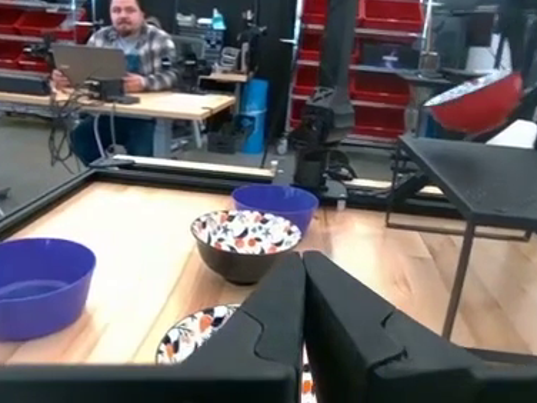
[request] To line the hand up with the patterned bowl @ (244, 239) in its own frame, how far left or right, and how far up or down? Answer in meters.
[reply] 0.032 m left / 0.178 m down.
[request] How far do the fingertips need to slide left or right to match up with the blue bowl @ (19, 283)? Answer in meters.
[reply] 0.248 m left.
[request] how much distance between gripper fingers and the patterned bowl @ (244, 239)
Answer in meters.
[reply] Approx. 0.437 m.
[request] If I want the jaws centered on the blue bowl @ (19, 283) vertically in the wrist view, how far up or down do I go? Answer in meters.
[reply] 0.178 m down.
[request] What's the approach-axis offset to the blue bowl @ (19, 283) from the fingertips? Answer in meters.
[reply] Approx. 0.294 m.
